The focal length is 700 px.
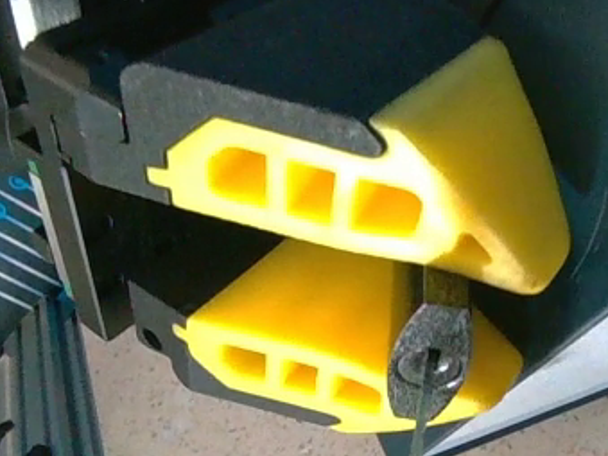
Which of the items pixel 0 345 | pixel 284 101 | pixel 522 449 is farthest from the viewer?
pixel 0 345

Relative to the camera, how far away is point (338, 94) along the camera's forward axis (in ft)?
0.334

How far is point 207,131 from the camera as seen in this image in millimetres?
107

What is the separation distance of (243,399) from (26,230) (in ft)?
2.053

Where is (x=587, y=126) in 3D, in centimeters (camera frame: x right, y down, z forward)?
(4.7, -1.7, 11.4)

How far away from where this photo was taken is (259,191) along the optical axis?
11.2 centimetres

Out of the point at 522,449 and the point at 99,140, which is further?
the point at 522,449

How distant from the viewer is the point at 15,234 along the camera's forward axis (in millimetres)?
718

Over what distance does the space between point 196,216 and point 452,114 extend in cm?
6.8

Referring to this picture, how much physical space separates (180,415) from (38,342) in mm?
293

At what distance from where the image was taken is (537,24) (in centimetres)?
11.8

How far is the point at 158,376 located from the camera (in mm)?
504

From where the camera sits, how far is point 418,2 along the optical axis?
0.398 ft

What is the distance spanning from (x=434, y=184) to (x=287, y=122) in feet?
0.074

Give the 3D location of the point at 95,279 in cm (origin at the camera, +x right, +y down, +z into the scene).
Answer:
(-4.1, 1.0, 14.4)

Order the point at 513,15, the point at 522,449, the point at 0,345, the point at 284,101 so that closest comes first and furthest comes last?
1. the point at 284,101
2. the point at 513,15
3. the point at 522,449
4. the point at 0,345

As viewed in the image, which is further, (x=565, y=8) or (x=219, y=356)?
(x=219, y=356)

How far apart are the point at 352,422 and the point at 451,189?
0.063m

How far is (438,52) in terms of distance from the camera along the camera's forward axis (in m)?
0.111

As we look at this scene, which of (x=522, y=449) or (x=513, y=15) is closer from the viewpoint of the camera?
(x=513, y=15)

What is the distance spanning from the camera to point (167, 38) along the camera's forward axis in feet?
0.415

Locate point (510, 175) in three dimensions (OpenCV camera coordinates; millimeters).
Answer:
(32, -8, 107)

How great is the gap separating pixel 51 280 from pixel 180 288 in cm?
65.3
